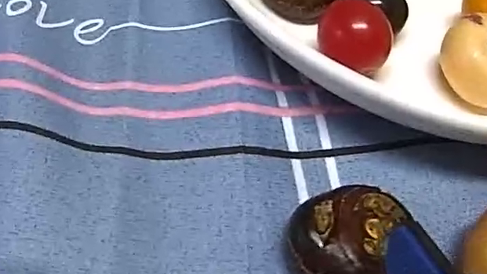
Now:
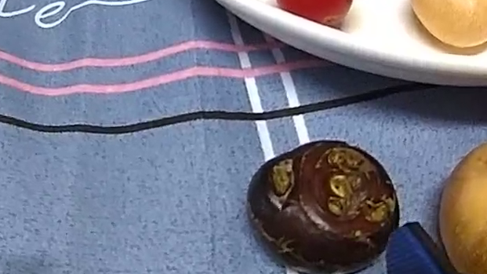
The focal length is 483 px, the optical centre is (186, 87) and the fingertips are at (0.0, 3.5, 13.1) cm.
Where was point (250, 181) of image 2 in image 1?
[288, 217]
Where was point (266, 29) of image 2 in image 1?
[305, 71]
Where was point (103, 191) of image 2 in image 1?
[146, 215]
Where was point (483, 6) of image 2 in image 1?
out of view
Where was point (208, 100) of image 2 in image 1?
[249, 136]
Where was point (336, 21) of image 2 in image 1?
[372, 72]
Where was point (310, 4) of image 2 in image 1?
[351, 53]
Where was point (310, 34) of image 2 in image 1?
[348, 82]
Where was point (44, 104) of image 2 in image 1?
[86, 123]
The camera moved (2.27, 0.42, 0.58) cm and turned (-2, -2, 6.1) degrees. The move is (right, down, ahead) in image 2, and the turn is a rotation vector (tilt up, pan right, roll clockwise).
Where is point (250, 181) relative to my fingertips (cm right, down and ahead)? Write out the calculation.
In image 1: (288, 217)
Lens distortion: small
With the camera's turn undone = (288, 217) rotated by (2, 2, -6.1) degrees = (317, 188)
Parallax in x = 317 - 250 = 67 px
Pixels from centre = 317 - 186 = 131 px
Depth = (focal length · move right - pixels from centre · move ahead) / parallax = (483 · 2.27 - 131 · 0.58) / 67 = (1096.41 - 75.98) / 67 = 1020.43 / 67 = 15.2 cm
Right of the camera = (x - centre x) · depth / focal length = (250 - 186) · 15.2 / 483 = 2.0 cm
Down from the camera = (y - centre y) · depth / focal length = (181 - 87) · 15.2 / 483 = 3.0 cm
Offset = (right, down, depth) - fingertips = (2.0, 3.0, 15.2) - (0.0, 3.5, 13.1) = (2.0, -0.5, 2.1) cm
Between the fingers? no
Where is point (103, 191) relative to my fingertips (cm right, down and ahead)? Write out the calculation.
In image 1: (146, 215)
Lens distortion: small
With the camera's turn undone = (146, 215) rotated by (2, 2, -6.1) degrees = (176, 200)
Parallax in x = 176 - 103 = 73 px
Pixels from centre = 176 - 186 = -10 px
Depth = (focal length · move right - pixels from centre · move ahead) / parallax = (483 · 2.27 - (-10) · 0.58) / 73 = (1096.41 - (-5.8)) / 73 = 1102.21 / 73 = 15.1 cm
Right of the camera ≈ -2.7 cm
Down from the camera ≈ 3.4 cm
Offset = (right, down, depth) - fingertips = (-2.7, 3.4, 15.1) - (0.0, 3.5, 13.1) = (-2.7, -0.1, 2.0) cm
Between the fingers? no
